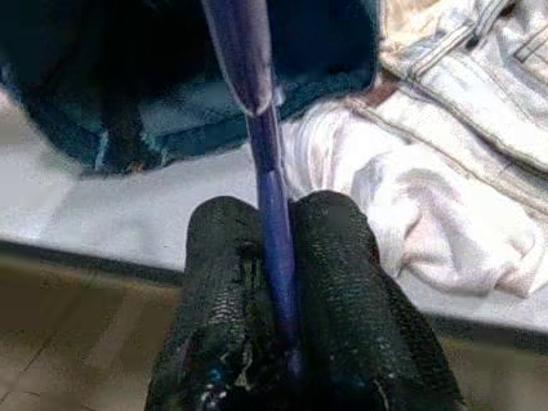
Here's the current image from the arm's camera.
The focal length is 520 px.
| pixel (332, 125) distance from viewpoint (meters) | 0.305 |
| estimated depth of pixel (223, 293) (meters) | 0.067 |
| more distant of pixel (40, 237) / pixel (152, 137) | pixel (152, 137) |
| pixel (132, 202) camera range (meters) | 0.295 |
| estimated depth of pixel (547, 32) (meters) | 0.261 |
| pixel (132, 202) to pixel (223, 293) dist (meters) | 0.241 |
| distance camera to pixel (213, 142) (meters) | 0.329 |
